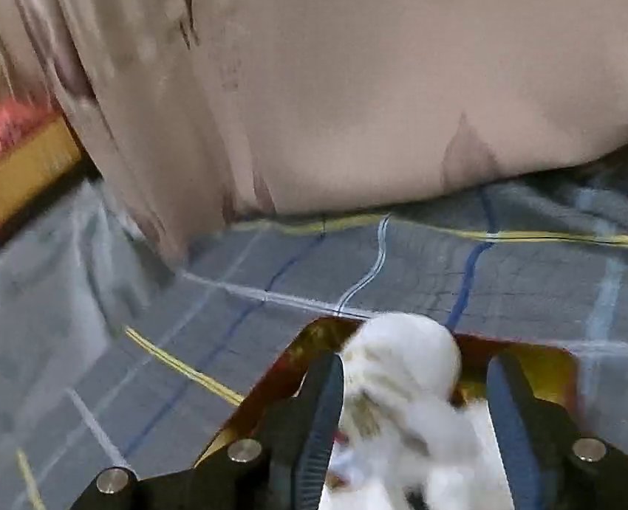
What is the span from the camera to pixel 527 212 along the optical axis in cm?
31.9

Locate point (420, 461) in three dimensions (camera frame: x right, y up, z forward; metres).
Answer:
(0.041, -0.087, 0.173)

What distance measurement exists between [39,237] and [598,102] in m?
0.960

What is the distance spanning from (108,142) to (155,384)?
0.393 meters

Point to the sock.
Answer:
(407, 359)

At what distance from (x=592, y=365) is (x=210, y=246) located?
1.760 feet

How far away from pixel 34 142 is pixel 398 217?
804 mm

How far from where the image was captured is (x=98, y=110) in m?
0.612

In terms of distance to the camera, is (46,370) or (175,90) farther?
(46,370)

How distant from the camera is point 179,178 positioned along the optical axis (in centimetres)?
64.3

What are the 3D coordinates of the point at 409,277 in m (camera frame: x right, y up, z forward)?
(0.078, -0.019, 0.366)

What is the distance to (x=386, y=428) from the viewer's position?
16.5 cm

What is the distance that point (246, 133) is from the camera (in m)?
0.495

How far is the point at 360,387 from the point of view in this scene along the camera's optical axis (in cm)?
16.1

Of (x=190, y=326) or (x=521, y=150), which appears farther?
(x=190, y=326)

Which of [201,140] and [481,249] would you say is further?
[201,140]

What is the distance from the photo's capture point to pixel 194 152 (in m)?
0.630

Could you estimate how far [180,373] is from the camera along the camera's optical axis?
0.417 metres
